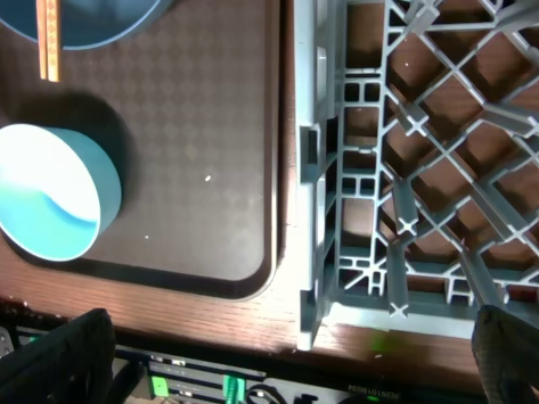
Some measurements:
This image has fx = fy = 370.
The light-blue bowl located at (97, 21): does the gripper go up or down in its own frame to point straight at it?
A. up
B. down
A
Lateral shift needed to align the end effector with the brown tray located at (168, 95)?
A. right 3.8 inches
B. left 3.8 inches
B
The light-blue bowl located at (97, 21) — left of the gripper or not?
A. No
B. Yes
B
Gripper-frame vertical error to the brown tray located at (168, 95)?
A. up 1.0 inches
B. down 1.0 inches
A
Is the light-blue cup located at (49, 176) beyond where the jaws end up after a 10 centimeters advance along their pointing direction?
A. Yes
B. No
A
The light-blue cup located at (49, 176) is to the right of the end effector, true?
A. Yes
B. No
B
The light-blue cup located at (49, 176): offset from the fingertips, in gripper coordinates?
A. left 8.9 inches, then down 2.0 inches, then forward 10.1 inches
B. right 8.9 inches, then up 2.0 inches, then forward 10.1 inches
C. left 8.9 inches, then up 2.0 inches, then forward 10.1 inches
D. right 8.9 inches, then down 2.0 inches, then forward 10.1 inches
A
